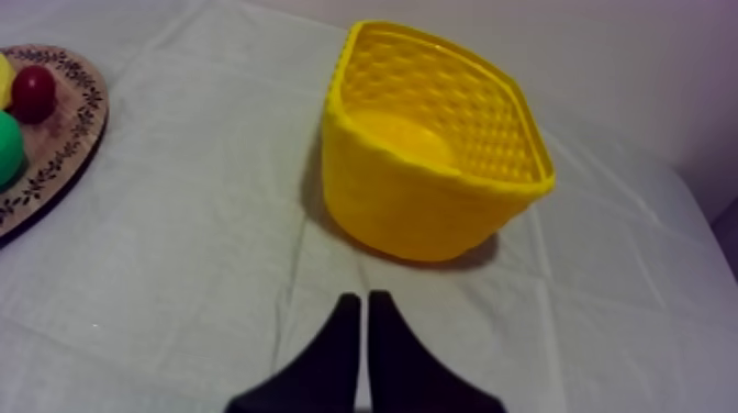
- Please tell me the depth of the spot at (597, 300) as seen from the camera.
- Roughly 35.1 cm.
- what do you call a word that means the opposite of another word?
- an antonym
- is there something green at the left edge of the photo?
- yes, there is
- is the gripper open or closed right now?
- it looks closed, with the two dark fingertips nearly touching.
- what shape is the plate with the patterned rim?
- it looks round, though only part of it is in view.
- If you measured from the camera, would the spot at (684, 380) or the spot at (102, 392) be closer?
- The spot at (102, 392).
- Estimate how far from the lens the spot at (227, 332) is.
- Roughly 22.6 cm.
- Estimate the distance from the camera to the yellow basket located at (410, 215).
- Roughly 25.8 cm.
